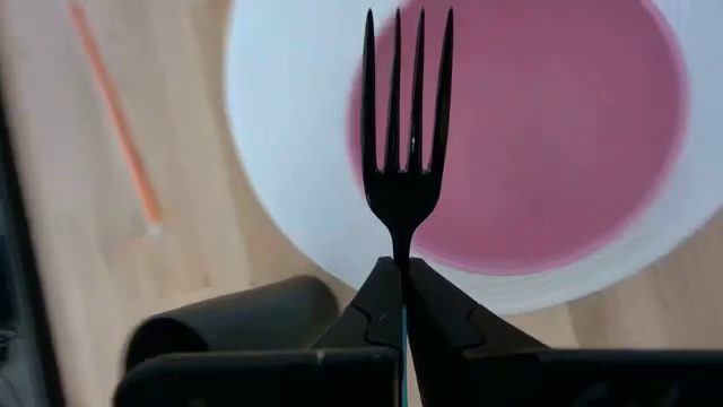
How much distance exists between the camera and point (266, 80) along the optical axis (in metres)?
0.291

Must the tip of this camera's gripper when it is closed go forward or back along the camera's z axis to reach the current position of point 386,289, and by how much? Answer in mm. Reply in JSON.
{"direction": "back", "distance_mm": 27}

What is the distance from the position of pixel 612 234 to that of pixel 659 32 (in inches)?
3.32

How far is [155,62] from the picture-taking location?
0.337m

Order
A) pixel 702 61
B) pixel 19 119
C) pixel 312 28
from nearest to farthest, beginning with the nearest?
pixel 702 61 < pixel 312 28 < pixel 19 119

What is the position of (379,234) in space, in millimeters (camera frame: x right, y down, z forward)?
(10, 19, 263)

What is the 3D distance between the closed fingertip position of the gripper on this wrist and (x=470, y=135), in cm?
12.7

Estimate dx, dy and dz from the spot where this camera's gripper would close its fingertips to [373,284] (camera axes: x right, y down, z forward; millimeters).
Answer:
(-8, -1, -23)

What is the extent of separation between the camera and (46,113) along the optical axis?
399 mm

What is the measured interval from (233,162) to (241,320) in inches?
6.05

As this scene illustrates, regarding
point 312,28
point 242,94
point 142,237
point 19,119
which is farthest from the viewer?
point 19,119

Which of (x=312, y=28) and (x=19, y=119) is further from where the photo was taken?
(x=19, y=119)

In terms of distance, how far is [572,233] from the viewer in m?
0.165

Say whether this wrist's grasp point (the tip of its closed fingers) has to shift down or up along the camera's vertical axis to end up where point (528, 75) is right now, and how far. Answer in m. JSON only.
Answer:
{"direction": "up", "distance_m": 0.089}

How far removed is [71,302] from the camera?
39.9 cm

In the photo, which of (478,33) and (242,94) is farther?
(242,94)

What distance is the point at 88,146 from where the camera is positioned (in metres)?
0.377

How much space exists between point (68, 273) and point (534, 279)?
465 millimetres

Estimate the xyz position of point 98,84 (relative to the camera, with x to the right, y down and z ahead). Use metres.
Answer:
(-0.269, -0.125, 0.366)

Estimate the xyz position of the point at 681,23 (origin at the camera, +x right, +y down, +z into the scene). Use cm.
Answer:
(17.0, -9.9, 19.5)

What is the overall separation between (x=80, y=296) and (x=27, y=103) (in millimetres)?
227

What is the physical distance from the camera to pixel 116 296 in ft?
1.220

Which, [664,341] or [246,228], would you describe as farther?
[246,228]

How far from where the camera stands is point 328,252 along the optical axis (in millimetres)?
277

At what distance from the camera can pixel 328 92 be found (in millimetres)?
272

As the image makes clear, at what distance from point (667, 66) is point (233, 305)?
0.784 feet

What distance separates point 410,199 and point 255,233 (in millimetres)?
229
